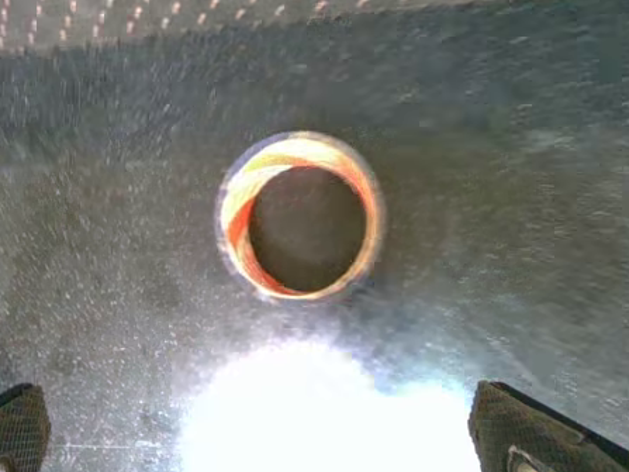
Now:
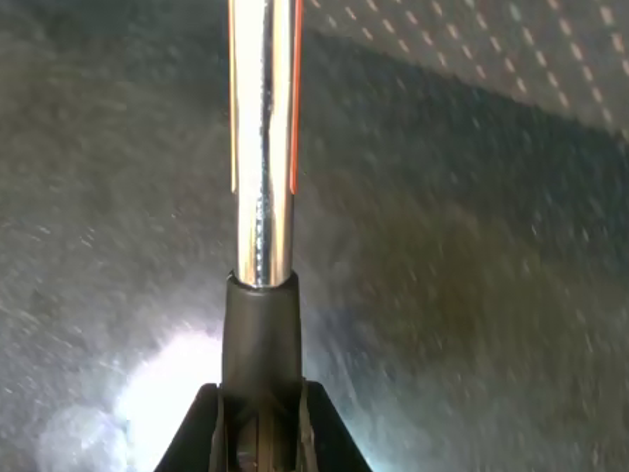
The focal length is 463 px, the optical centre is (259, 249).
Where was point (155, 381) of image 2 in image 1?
[313, 452]
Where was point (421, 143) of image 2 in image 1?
[473, 83]
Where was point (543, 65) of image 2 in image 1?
out of view
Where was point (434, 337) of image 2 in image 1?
[588, 278]
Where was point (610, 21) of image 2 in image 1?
out of view
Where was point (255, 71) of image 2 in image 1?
moved
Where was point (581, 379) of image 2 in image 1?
out of view
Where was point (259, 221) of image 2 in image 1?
moved
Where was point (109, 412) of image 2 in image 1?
out of view
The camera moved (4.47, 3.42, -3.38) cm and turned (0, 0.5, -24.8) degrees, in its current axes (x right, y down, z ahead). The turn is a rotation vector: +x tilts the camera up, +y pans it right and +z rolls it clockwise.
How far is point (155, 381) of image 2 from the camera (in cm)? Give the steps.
In image 1: (313, 452)
Lens distortion: small
With the camera's turn undone = (313, 452) rotated by (0, -0.5, 24.8) degrees = (219, 455)
Disparity in y = 455 - 381 = 74 px
Pixels from centre = 455 - 249 = 206 px
Depth = (focal length * move down - pixels from centre * move ahead) / disparity = (463 * 3.42 - 206 * (-3.38)) / 74 = (1583.46 - (-696.28)) / 74 = 2279.74 / 74 = 30.8 cm
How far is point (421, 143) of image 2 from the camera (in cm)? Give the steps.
In image 1: (473, 83)
Lens distortion: small
With the camera's turn undone = (473, 83) rotated by (0, -0.5, 24.8) degrees = (518, 187)
Disparity in x = 518 - 421 = 97 px
Pixels from centre = 518 - 259 = 259 px
Depth = (focal length * move right - pixels from centre * move ahead) / disparity = (463 * 4.47 - 259 * (-3.38)) / 97 = (2069.61 - (-875.42)) / 97 = 2945.03 / 97 = 30.4 cm
